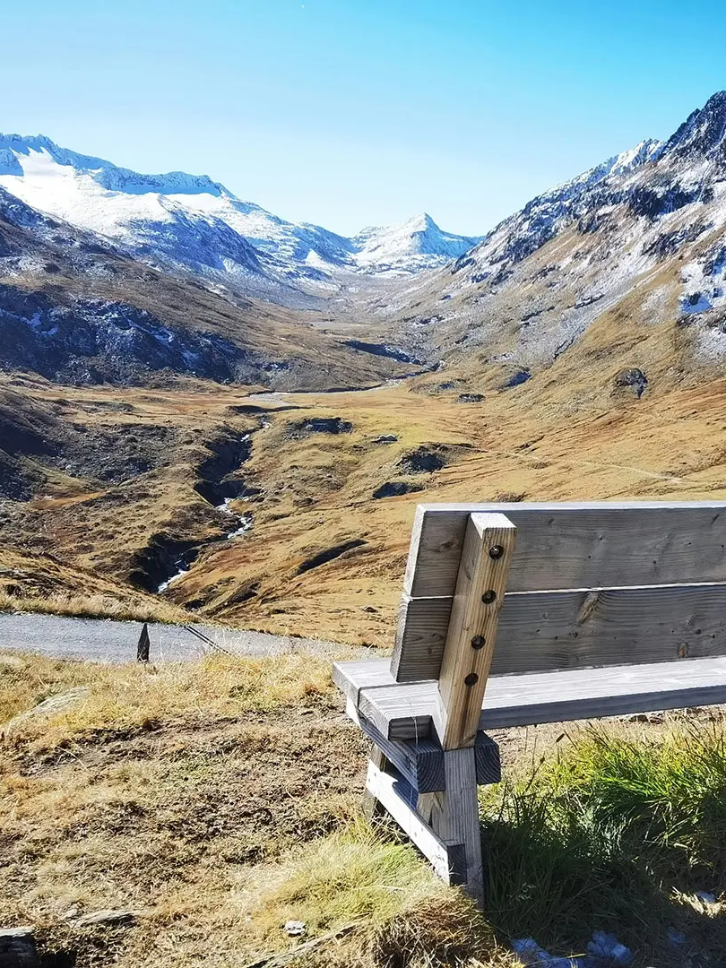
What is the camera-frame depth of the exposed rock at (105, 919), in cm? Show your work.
Edge pixels: (72, 920), (139, 917)
Real span across the view ≈ 28.7 cm
Span in pixels = √((139 − 72)² + (920 − 917)²) = 67 px
Focal length ≈ 840 px
Depth = focal length × real span / span in pixels = 840 × 28.7 / 67 = 359.8 cm
